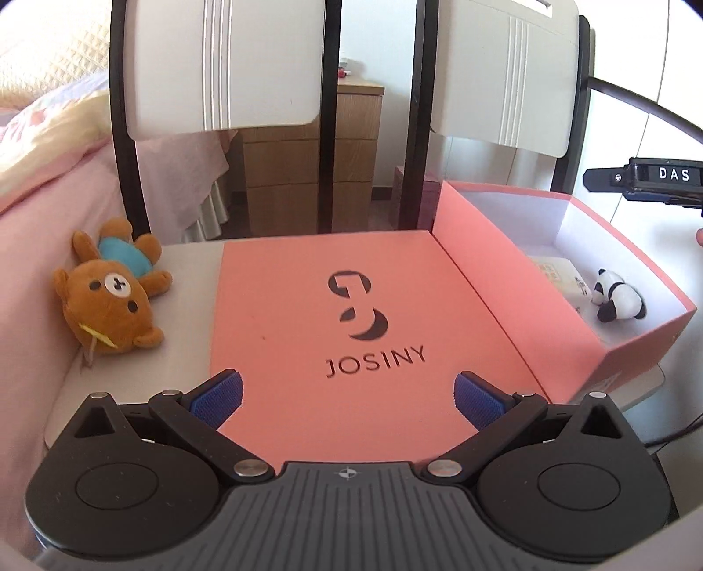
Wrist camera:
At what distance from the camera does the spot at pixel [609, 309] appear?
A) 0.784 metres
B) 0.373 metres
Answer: B) 0.373 metres
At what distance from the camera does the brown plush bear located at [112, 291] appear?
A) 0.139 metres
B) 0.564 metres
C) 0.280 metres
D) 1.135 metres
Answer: C) 0.280 metres
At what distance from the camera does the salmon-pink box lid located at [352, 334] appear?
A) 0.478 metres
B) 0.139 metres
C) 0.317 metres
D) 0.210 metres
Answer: C) 0.317 metres
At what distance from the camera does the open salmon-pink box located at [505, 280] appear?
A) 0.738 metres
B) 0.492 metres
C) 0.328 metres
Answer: C) 0.328 metres
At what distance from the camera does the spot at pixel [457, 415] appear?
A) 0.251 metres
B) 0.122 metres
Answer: A) 0.251 metres
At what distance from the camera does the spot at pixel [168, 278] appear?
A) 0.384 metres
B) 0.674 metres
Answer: A) 0.384 metres
